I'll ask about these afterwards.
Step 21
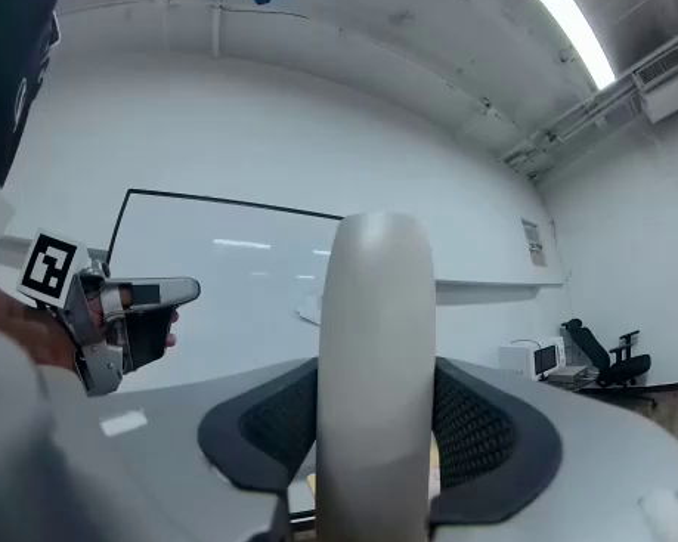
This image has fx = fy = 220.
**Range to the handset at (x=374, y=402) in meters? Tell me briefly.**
Looks like 0.08 m.

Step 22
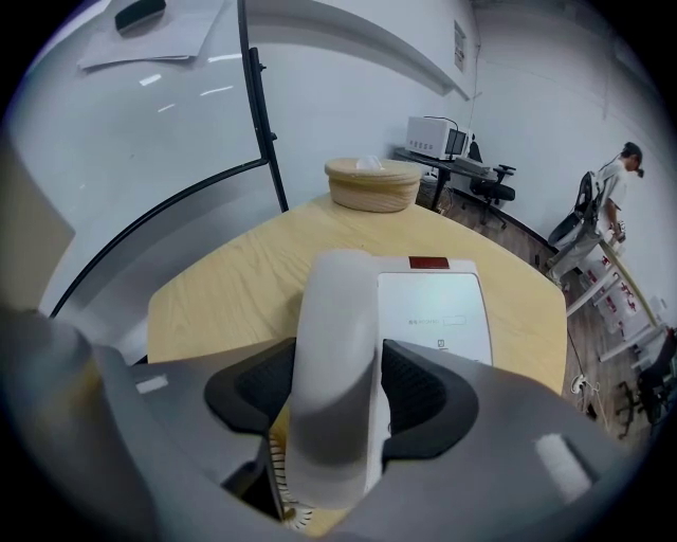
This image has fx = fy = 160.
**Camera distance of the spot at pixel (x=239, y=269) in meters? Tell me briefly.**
The depth is 0.26 m.

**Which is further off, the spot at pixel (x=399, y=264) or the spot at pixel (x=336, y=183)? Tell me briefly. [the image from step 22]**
The spot at pixel (x=336, y=183) is deeper.

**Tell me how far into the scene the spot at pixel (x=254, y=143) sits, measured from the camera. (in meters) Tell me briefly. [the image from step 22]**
Its depth is about 0.34 m.

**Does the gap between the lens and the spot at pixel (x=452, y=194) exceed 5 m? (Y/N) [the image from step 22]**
N

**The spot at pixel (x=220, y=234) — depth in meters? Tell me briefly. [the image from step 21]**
About 0.89 m from the camera.

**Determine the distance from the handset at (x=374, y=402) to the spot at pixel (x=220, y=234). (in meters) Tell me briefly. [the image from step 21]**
0.98 m or so.

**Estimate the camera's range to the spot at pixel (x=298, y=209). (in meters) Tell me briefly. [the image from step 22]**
Roughly 0.37 m from the viewpoint.

